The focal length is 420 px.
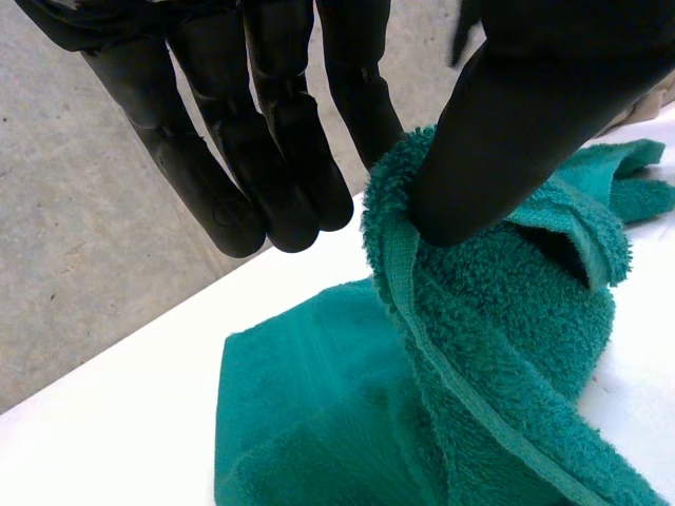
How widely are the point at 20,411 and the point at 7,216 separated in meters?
0.244

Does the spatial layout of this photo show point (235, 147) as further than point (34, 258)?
No

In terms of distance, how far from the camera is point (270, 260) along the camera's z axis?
25.35 inches

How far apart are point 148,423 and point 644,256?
16.22 inches

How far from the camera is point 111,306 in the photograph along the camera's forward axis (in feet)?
1.928

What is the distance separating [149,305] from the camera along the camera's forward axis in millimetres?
616

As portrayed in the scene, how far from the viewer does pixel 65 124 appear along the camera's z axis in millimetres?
538

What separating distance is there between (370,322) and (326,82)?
21.60 inches

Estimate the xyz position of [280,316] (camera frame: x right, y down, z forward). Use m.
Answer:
(-0.058, 0.060, 0.410)

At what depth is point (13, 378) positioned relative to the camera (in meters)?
0.531

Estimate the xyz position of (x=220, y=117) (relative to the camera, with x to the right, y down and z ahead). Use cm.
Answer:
(-3.6, -4.2, 12.6)

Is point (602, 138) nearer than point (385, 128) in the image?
No

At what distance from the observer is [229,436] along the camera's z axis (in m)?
0.278

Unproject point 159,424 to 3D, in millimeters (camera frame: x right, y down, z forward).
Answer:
(-154, 145, 354)

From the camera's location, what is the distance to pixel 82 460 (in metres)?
0.351

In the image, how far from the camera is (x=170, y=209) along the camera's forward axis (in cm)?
62.1

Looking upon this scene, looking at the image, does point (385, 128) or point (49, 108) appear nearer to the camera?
point (385, 128)

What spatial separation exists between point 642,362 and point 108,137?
2.073 ft

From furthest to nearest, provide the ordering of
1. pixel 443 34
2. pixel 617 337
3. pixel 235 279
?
pixel 443 34 > pixel 235 279 > pixel 617 337

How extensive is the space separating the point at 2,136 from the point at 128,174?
14.3 cm

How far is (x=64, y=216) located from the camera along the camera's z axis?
0.547 m

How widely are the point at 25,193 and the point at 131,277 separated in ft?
0.546

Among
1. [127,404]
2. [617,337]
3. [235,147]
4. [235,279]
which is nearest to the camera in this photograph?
[235,147]
